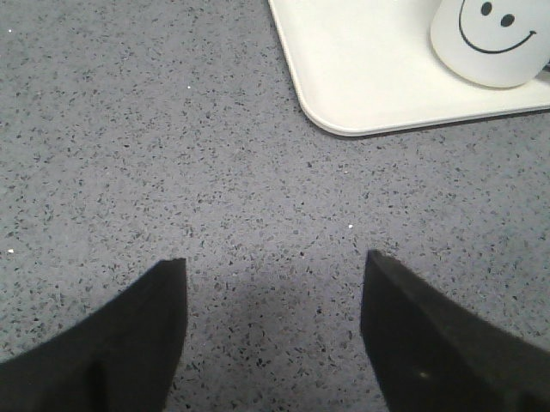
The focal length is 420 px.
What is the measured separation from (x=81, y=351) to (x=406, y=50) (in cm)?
31.6

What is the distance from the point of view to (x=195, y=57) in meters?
0.302

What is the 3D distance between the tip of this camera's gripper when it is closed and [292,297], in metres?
0.119

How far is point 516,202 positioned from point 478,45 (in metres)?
0.103

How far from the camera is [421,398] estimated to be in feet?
0.262

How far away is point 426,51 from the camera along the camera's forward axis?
12.83 inches

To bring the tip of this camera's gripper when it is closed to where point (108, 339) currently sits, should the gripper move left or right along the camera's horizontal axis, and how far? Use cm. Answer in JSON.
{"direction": "left", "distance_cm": 2.8}

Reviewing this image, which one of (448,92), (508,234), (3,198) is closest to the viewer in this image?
(3,198)

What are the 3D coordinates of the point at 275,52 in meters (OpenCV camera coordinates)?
(0.000, -0.100, 0.312)

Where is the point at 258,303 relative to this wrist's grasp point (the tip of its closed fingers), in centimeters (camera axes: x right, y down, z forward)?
(-0.9, 2.9, 11.2)

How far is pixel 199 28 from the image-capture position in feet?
1.034

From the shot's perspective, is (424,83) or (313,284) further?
(424,83)

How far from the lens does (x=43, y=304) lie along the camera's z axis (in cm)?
21.7

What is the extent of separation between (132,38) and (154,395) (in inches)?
10.74

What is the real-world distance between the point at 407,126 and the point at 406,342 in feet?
0.706

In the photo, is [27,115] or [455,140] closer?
[27,115]

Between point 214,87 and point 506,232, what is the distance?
8.27 inches

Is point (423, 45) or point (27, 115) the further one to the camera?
point (423, 45)

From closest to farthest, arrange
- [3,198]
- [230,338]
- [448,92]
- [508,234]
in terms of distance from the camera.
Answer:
[230,338] → [3,198] → [508,234] → [448,92]

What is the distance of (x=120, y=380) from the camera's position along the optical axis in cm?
6.9

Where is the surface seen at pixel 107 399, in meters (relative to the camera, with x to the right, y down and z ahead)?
(-0.025, 0.031, 0.064)

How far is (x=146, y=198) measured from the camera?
0.249 m

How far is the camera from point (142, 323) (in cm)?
8.1

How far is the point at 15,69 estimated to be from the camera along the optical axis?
281 millimetres

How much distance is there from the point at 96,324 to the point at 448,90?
0.297m

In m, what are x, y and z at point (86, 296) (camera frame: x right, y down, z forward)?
(-0.098, 0.056, 0.221)

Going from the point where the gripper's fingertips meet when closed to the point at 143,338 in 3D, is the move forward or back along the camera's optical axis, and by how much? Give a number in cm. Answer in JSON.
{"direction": "back", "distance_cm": 3.4}
